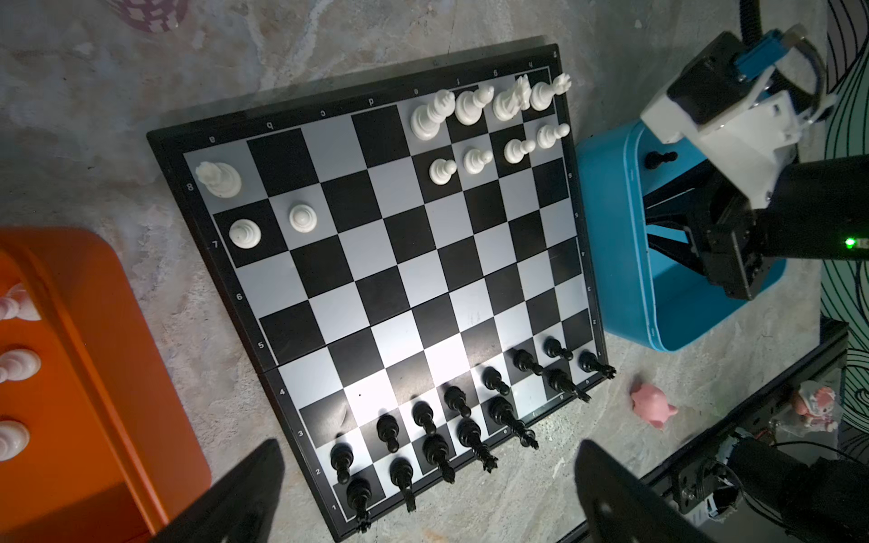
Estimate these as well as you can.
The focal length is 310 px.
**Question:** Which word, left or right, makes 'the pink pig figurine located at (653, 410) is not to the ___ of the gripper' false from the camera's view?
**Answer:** right

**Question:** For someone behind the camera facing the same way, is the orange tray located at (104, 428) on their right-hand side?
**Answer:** no

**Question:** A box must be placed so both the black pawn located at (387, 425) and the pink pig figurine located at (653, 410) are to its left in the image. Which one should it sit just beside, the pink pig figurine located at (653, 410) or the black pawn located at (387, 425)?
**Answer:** the pink pig figurine

